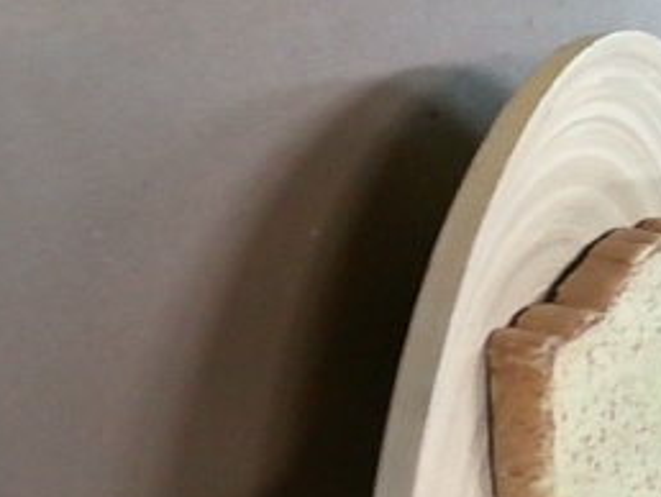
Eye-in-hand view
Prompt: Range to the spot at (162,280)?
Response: Looks like 7.4 inches.

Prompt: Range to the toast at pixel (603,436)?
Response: Looks like 10.8 inches.

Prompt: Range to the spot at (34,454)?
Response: Looks like 6.4 inches.

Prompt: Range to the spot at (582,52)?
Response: Looks like 9.9 inches.

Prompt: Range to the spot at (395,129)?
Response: Looks like 10.3 inches.

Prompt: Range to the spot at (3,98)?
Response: Looks like 6.3 inches.

